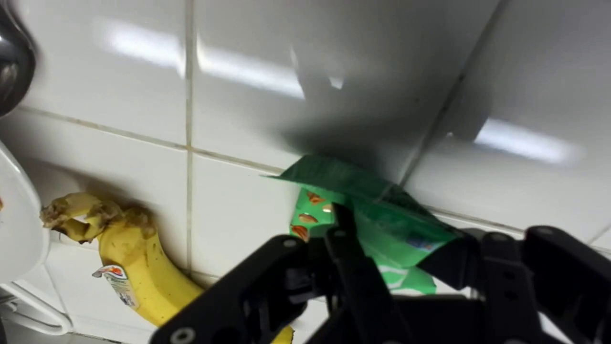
From where the camera stands, is the green packet at (382, 224) or pixel (398, 156) closer?
A. pixel (398, 156)
B. the green packet at (382, 224)
-> B.
Does pixel (297, 203) appear deeper in the image than pixel (191, 73)?
A. No
B. Yes
-> B.
Compute the norm of the vector from pixel (398, 156) to the green packet at (382, 224).
A. 0.021 m
B. 0.041 m
-> B.
Pixel (191, 73) is how far from pixel (449, 151)?
A. 0.222 m
B. 0.066 m
C. 0.121 m
-> C.
